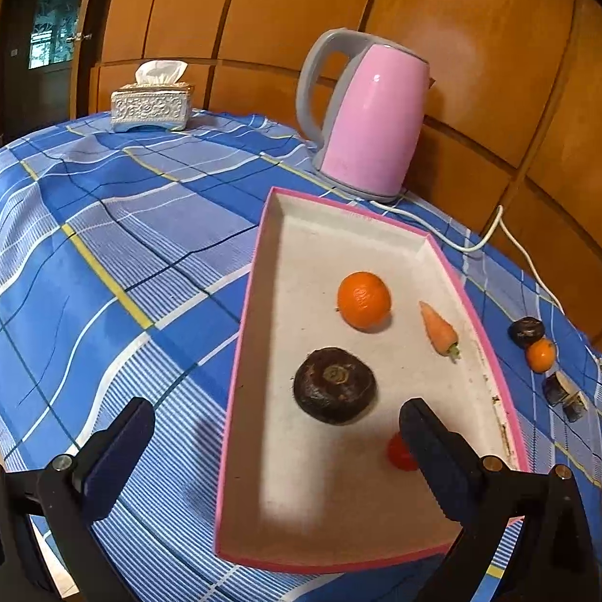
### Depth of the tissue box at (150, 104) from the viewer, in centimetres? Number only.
44.5

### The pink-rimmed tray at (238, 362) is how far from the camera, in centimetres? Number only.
13.5

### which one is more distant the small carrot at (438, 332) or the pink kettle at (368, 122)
pink kettle

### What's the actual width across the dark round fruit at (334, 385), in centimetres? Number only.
4.1

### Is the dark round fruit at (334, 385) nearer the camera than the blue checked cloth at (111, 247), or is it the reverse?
dark round fruit

